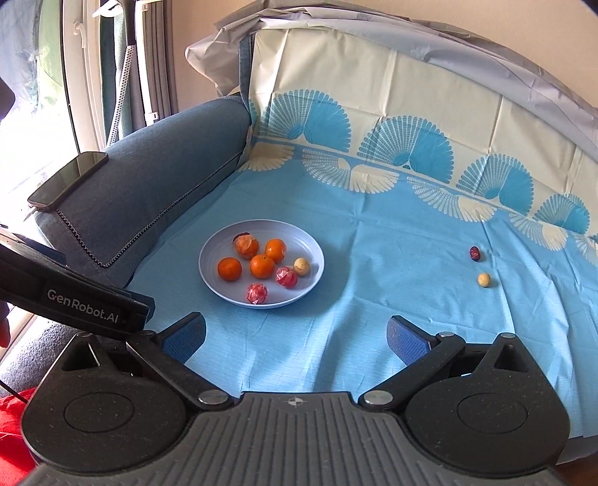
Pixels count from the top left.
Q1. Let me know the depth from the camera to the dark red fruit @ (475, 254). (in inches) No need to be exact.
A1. 19in

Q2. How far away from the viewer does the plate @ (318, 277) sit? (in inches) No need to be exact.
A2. 16in

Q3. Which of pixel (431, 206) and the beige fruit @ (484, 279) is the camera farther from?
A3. pixel (431, 206)

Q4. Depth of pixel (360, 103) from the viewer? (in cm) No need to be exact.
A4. 67cm

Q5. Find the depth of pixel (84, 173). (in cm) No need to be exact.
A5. 34cm

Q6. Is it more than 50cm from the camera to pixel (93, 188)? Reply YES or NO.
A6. NO

